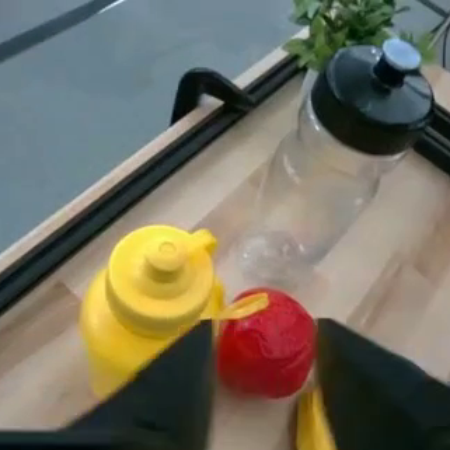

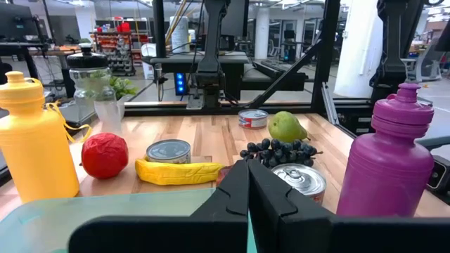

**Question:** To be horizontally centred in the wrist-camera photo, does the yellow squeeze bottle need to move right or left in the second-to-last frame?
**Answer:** right

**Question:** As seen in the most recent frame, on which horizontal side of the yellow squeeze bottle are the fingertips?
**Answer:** right

